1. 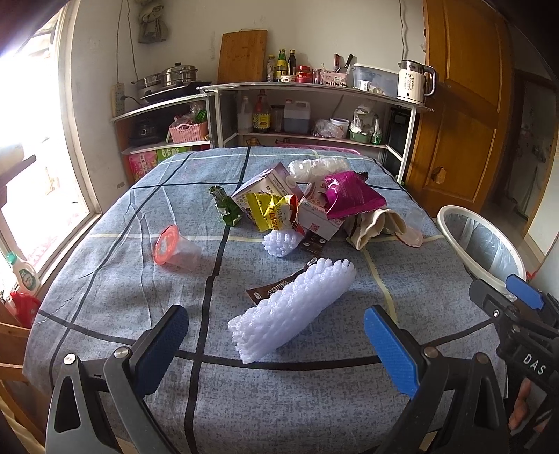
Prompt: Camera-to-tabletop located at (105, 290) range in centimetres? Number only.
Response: 18.4

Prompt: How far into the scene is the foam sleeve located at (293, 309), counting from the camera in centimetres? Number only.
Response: 13.9

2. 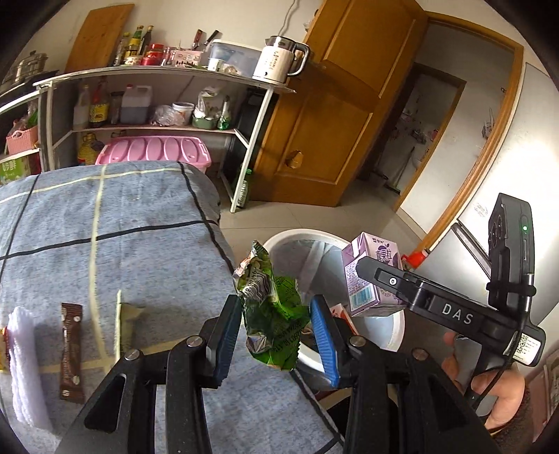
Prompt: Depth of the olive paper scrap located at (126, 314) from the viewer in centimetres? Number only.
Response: 14.8

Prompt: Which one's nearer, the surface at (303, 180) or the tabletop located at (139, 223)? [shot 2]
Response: tabletop located at (139, 223)

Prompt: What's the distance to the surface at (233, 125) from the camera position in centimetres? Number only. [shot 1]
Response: 118.9

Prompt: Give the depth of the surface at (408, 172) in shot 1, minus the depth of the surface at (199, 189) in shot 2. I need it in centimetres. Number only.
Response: 77.3

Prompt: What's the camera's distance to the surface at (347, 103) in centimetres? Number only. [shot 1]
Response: 116.8

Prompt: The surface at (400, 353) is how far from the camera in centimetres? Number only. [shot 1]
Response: 6.7

